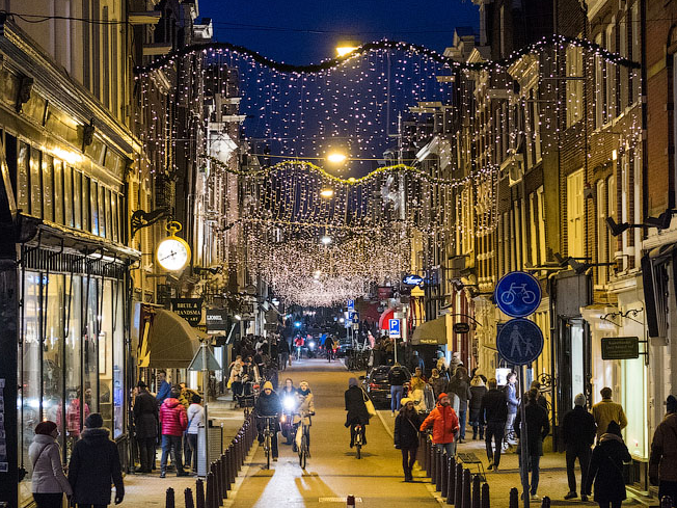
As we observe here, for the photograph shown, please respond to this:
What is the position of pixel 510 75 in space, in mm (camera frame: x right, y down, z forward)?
(5096, -5296, 37943)

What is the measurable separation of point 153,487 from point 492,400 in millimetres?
7047

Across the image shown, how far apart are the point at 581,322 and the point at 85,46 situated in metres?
12.2

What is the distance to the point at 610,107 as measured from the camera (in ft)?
84.1

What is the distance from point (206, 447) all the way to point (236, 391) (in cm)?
2073

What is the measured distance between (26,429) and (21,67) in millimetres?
5125

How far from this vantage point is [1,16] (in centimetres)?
1545

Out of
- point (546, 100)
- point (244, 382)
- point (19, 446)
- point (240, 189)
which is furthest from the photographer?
point (240, 189)

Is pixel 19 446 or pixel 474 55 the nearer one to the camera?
pixel 19 446

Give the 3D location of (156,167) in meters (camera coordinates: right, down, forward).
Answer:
(-5.11, -2.42, 36.00)

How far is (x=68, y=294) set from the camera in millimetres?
20820

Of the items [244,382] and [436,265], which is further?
[436,265]

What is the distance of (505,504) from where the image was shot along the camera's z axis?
2093 cm

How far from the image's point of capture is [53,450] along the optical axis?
50.3 ft

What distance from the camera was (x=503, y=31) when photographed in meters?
39.9

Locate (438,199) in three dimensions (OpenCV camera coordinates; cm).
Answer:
(470, -253, 6011)

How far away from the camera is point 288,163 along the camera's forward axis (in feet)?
126

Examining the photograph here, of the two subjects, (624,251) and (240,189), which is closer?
(624,251)

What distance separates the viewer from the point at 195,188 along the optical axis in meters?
48.9

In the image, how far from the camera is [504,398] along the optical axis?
25702mm

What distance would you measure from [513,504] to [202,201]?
39520mm

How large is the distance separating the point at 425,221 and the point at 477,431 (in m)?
30.4

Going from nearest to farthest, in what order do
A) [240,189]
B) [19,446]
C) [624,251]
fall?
1. [19,446]
2. [624,251]
3. [240,189]
